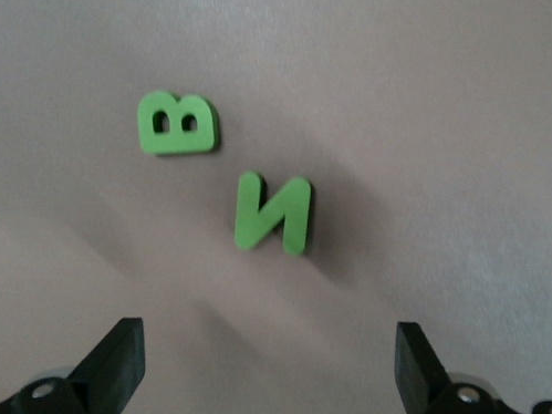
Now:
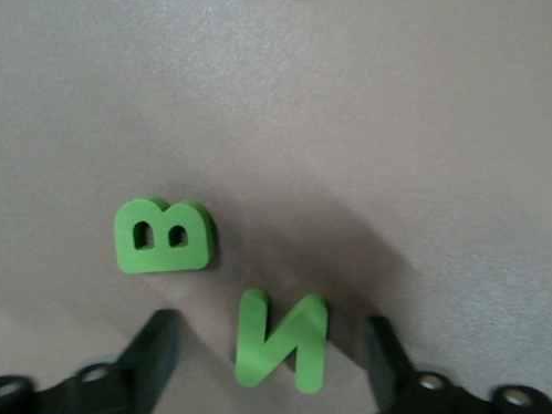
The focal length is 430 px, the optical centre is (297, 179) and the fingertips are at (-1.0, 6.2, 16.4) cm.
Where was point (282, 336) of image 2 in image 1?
[273, 207]
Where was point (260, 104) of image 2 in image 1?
[259, 15]
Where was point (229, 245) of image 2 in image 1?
[231, 134]
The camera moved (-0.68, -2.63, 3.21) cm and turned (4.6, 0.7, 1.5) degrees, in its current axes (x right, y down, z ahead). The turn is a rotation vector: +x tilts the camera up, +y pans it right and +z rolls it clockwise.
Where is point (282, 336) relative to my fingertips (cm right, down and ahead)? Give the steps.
Same point in image 1: (273, 207)
Lens distortion: small
Corrected for the turn = (273, 207) rotated by (-4.6, -0.7, -1.5) degrees = (269, 243)
Parallax in y = 243 − 336 = -93 px
Pixels from centre = 243 − 179 = 64 px
Depth = (focal length × move down − pixels from centre × move ahead) / parallax = (430 × (-2.63) − 64 × 3.21) / (-93) = (-1130.9 − 205.44) / (-93) = -1336.34 / (-93) = 14.4 cm
Right of the camera = (x − centre x) × depth / focal length = (282 − 297) × 14.4 / 430 = -0.5 cm
Down from the camera = (y − centre y) × depth / focal length = (336 − 179) × 14.4 / 430 = 5.3 cm
From the fingertips = (right, down, depth) − fingertips = (-0.5, 5.3, 14.4) − (-1.0, 6.2, 16.4) = (0.5, -0.9, -2.0) cm
Is that point where the fingertips would close? maybe
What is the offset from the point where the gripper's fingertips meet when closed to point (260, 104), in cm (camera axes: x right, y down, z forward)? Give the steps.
Same point in image 1: (259, 15)
Lens distortion: small
Corrected for the turn = (259, 15) rotated by (-4.6, -0.7, -1.5) degrees = (251, 54)
Parallax in y = 54 − 104 = -50 px
Pixels from centre = 54 − 179 = -125 px
Depth = (focal length × move down − pixels from centre × move ahead) / parallax = (430 × (-2.63) − (-125) × 3.21) / (-50) = (-1130.9 − (-401.25)) / (-50) = -729.65 / (-50) = 14.6 cm
Right of the camera = (x − centre x) × depth / focal length = (260 − 297) × 14.6 / 430 = -1.3 cm
Down from the camera = (y − centre y) × depth / focal length = (104 − 179) × 14.6 / 430 = -2.5 cm
From the fingertips = (right, down, depth) − fingertips = (-1.3, -2.5, 14.6) − (-1.0, 6.2, 16.4) = (-0.3, -8.7, -1.8) cm
Is that point where the fingertips would close? no
